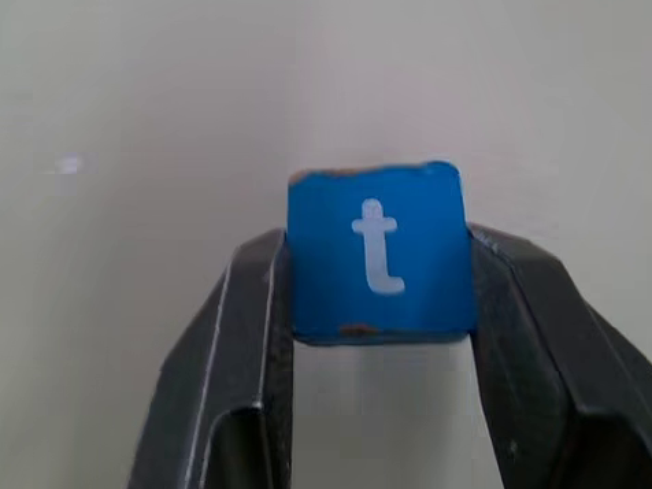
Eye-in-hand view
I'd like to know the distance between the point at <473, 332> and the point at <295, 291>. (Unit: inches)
About 1.2 inches
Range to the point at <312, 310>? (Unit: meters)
About 0.093 meters
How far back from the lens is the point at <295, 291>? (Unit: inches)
About 3.7 inches
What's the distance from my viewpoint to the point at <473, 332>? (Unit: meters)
About 0.090 meters
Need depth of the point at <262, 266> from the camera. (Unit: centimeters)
About 8.1 centimeters
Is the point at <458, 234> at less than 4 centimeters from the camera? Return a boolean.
False
